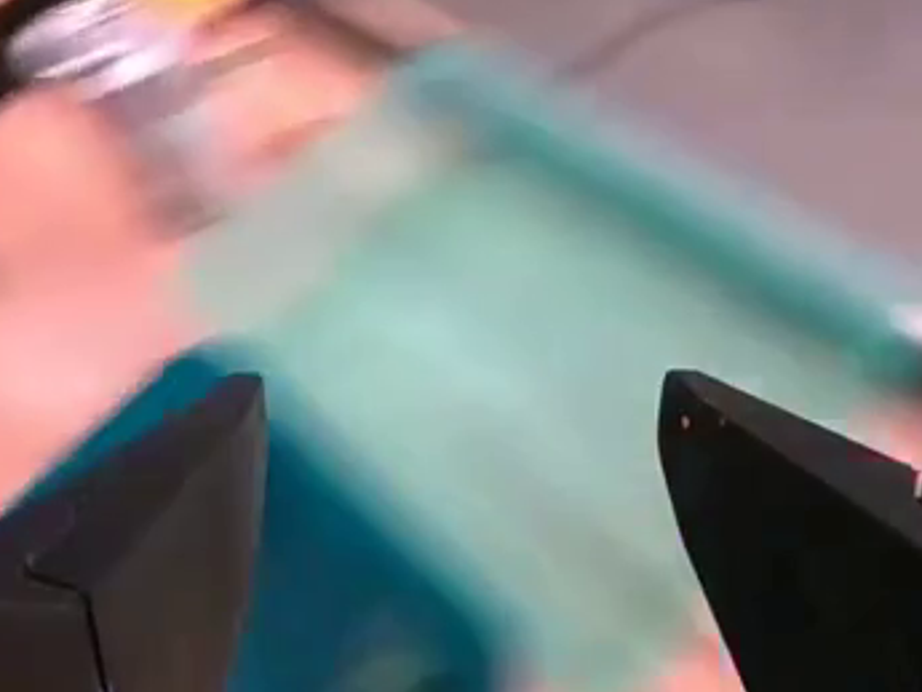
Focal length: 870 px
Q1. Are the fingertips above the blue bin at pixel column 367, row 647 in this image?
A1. yes

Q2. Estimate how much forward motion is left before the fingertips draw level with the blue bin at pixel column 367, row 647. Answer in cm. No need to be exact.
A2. around 16 cm

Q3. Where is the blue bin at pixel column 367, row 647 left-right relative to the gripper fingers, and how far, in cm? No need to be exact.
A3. left 2 cm

